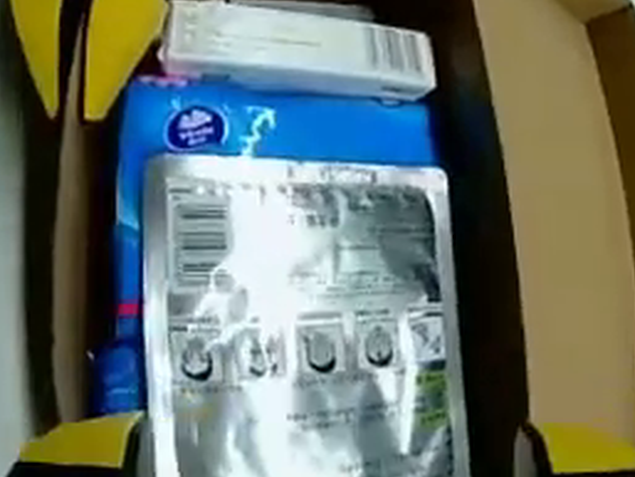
Input: How far from the camera would you say the surface at (438,371) is?
Output: 19.2 cm
Input: what's the real distance the surface at (228,255) to the open shoe box at (611,236)
Output: 20.6 cm
Input: Which is farther out, the surface at (228,255) or the open shoe box at (611,236)?
Output: The open shoe box at (611,236)
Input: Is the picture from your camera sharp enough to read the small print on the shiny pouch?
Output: No, the picture is blurry and the small print can't be read.
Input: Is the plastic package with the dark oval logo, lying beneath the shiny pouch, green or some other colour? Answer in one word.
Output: Blue
Input: How far is the silver pouch at (302,359) from me, looking through this camera?
Output: 17.4 cm
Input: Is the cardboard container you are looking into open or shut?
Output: The cardboard container is open.
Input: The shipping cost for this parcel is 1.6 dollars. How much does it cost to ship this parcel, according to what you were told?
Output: Shipping this parcel costs 1.6 dollars.
